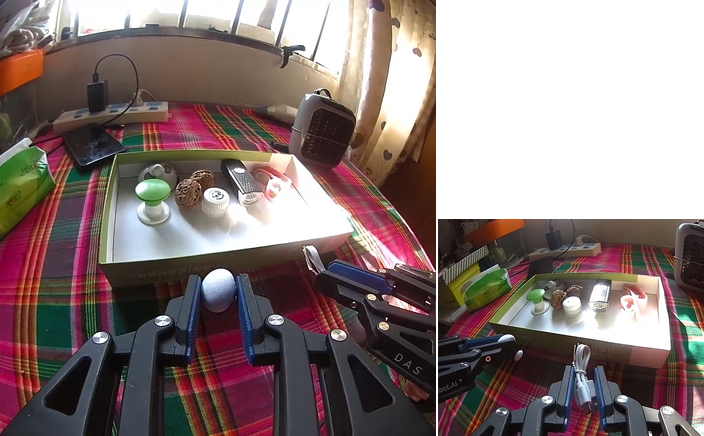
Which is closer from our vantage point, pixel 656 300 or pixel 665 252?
pixel 656 300

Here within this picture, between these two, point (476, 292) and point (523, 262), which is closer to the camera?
point (476, 292)

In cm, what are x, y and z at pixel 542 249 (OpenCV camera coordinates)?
(-11.4, -29.7, 51.3)

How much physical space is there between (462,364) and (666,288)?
0.31 meters

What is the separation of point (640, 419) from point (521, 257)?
69.7 cm

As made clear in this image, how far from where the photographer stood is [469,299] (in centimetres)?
30.9

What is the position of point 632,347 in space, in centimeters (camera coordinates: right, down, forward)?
(5.6, 1.7, 12.7)

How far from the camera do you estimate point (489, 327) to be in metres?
0.26

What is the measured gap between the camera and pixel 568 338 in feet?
0.50

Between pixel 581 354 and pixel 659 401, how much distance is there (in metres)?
0.09

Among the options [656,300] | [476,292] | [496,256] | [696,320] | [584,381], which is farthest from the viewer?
[496,256]

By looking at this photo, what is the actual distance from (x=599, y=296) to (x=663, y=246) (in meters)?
0.44

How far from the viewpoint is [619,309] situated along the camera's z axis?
0.22m

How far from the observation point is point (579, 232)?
51.3cm

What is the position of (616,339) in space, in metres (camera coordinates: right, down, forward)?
(0.056, 0.015, 0.179)

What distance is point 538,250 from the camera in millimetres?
518

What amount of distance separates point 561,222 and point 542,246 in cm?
14.4

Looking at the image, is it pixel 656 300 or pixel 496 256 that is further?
pixel 496 256

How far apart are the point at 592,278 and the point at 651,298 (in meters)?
0.11

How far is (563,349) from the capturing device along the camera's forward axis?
0.17 metres

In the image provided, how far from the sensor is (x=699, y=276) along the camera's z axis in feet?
0.59

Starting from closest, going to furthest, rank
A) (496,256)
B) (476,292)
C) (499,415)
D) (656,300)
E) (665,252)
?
1. (499,415)
2. (656,300)
3. (476,292)
4. (665,252)
5. (496,256)

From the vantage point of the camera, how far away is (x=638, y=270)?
11.71 inches
